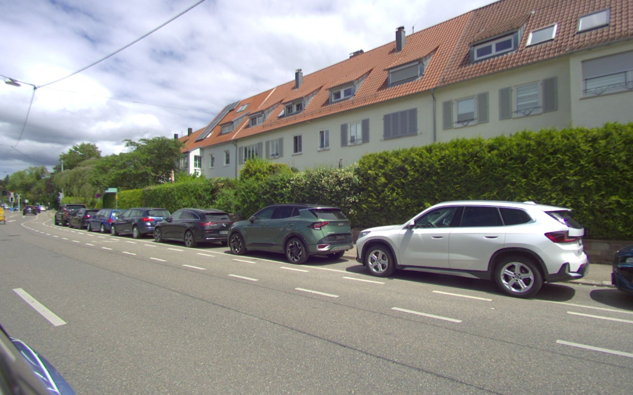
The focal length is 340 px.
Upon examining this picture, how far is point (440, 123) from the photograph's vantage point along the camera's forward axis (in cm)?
1897

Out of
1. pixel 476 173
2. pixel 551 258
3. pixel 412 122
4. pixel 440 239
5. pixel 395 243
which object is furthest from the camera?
pixel 412 122

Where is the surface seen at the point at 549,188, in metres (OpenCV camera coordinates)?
(5.94, -0.22, 8.79)

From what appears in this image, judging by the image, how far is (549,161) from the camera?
29.1ft

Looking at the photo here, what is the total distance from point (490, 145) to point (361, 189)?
4.53m

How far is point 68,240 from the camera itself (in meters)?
15.5

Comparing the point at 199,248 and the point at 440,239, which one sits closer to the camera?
the point at 440,239

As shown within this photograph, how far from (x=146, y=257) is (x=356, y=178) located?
715 cm

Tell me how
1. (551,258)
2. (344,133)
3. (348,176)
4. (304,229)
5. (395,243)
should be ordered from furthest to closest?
(344,133) > (348,176) > (304,229) > (395,243) > (551,258)

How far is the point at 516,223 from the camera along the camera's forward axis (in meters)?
5.92

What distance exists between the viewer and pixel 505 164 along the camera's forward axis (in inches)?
373

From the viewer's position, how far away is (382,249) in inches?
296

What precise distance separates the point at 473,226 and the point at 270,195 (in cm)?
1049

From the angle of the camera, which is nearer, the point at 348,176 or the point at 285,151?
the point at 348,176

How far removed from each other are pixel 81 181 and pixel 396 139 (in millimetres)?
35791

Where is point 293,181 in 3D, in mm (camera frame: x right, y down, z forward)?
(-958, -649, 14385)

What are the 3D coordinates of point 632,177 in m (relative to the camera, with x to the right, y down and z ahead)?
(7.22, -0.45, 7.89)

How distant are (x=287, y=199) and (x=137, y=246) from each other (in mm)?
6053

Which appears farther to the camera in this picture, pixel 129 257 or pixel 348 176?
pixel 348 176

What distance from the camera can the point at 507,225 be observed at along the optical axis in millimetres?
5998

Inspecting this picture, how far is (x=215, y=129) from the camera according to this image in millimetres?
38929

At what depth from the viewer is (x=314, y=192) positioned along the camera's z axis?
13.6m

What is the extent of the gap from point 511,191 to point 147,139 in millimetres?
32174
